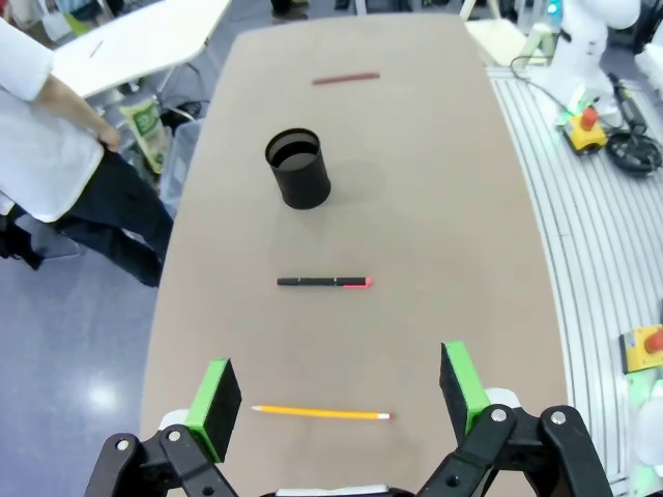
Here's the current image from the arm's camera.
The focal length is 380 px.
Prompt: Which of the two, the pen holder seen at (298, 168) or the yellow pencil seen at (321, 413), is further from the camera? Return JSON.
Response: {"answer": "pen holder"}

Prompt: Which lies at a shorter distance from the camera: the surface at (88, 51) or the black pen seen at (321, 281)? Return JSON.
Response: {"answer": "black pen seen at (321, 281)"}

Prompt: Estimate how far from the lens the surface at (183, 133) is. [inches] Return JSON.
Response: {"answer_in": 74.1}

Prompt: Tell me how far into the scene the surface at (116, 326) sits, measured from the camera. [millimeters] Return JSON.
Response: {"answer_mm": 1627}

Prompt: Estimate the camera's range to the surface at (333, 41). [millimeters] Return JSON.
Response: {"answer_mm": 797}

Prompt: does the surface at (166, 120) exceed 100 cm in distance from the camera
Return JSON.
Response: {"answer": true}

